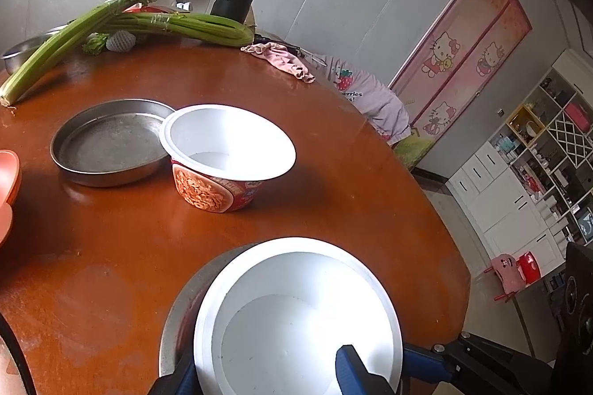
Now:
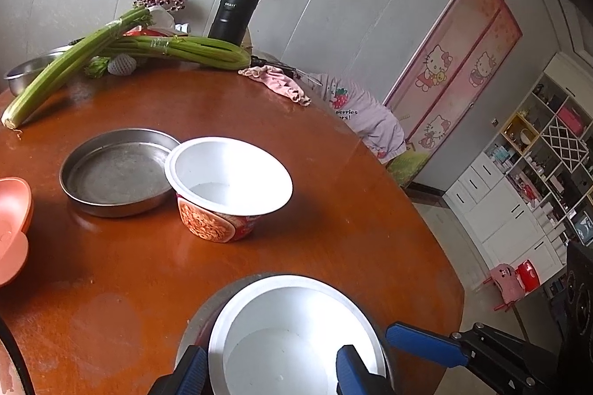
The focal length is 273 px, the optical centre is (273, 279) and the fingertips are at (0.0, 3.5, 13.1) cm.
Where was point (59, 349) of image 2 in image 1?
[42, 326]
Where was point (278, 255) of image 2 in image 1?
[279, 227]
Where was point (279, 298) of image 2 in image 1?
[284, 263]
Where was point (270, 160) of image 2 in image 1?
[271, 127]
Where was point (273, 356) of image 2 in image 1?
[276, 327]
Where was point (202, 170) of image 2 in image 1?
[200, 138]
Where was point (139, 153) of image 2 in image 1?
[135, 124]
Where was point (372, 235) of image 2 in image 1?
[378, 214]
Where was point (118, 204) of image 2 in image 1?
[109, 172]
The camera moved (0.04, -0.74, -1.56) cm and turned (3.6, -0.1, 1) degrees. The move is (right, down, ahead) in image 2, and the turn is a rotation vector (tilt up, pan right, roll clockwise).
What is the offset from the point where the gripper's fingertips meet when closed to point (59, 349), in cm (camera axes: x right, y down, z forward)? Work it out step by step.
In image 1: (42, 326)
Lens distortion: too large to triangulate
Estimated depth ≈ 13.7 cm
Right of the camera ≈ -14.4 cm
Down from the camera ≈ 4.7 cm
From the fingertips = (right, down, depth) - fingertips = (-14.4, 4.7, 13.7) - (0.0, 3.5, 13.1) = (-14.4, 1.2, 0.6) cm
Would the fingertips close on that exact spot? no
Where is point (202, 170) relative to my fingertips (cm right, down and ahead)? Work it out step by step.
In image 1: (200, 138)
Lens distortion: too large to triangulate
Estimated depth ≈ 24.0 cm
Right of the camera ≈ -6.7 cm
Down from the camera ≈ -10.5 cm
From the fingertips = (right, down, depth) - fingertips = (-6.7, -10.5, 24.0) - (0.0, 3.5, 13.1) = (-6.7, -14.0, 10.9) cm
Would the fingertips close on that exact spot? no
